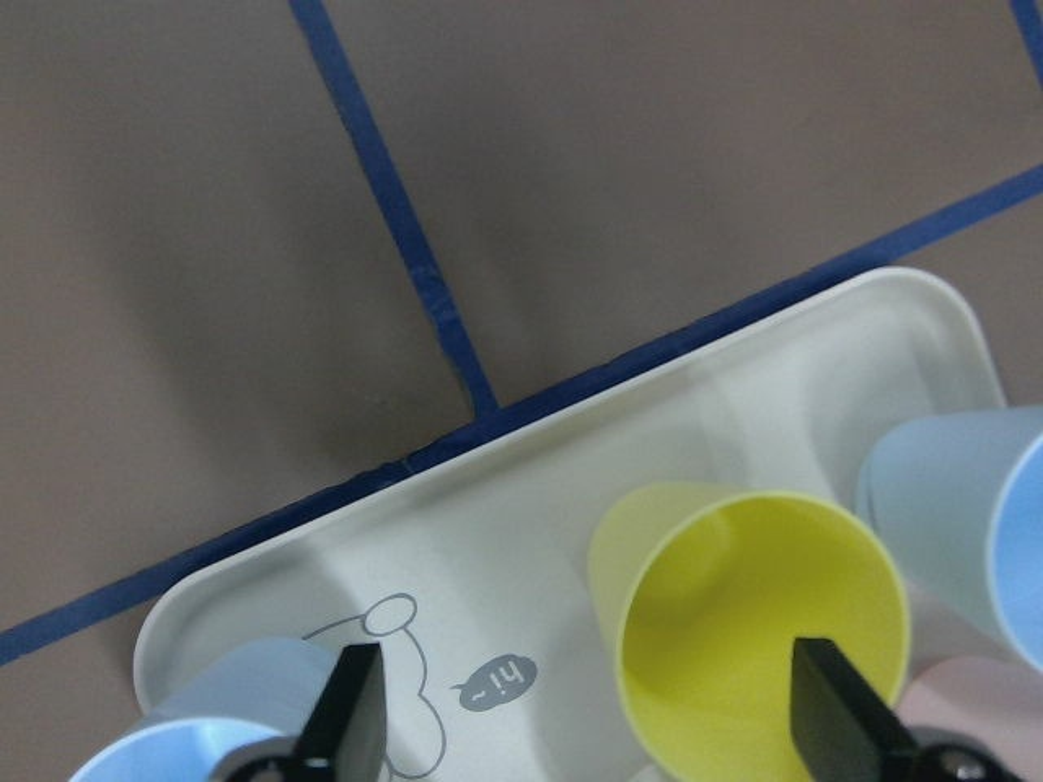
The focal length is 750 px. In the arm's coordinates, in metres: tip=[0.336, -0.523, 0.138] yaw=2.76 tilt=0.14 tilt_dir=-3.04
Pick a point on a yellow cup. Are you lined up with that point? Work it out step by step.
Yellow cup: at (711, 574)
Going straight down, the gripper lands at: (518, 536)
Error right in the image ≈ 0.067 m
Error up in the image ≈ -0.012 m
Image right, in the arm's axes = (cos(yaw), sin(yaw)) = (cos(2.76), sin(2.76)) = (-0.928, 0.372)
Image up, in the arm's axes = (-sin(yaw), cos(yaw)) = (-0.372, -0.928)
Move = error right × image right + error up × image up = 0.067 × (-0.928, 0.372) + (-0.012) × (-0.372, -0.928) = (-0.058, 0.036) m
Target = tip + move = (0.336, -0.523) + (-0.058, 0.036) = (0.278, -0.487) m
Length of the move = √((-0.058)² + 0.036²) = 0.068 m
Lined up (within 0.02 m)? 0.068 ≥ 0.02, so no
